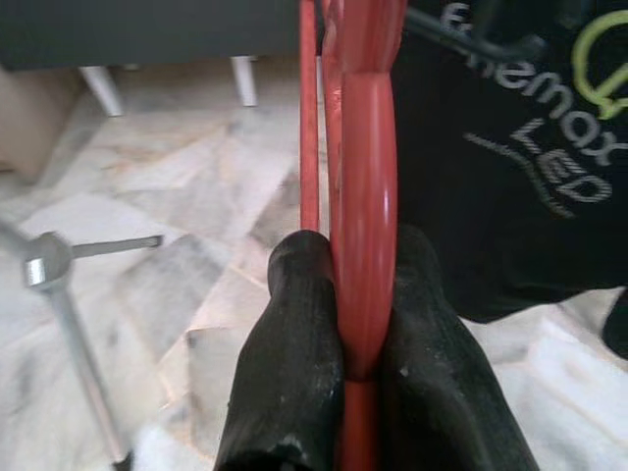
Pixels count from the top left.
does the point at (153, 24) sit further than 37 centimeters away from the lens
yes
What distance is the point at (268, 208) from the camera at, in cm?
95.2 centimeters
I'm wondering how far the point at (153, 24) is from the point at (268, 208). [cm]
47.3 centimeters
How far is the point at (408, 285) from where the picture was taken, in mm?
68 millimeters
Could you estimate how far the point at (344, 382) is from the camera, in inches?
2.6 inches
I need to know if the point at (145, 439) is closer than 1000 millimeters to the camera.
yes
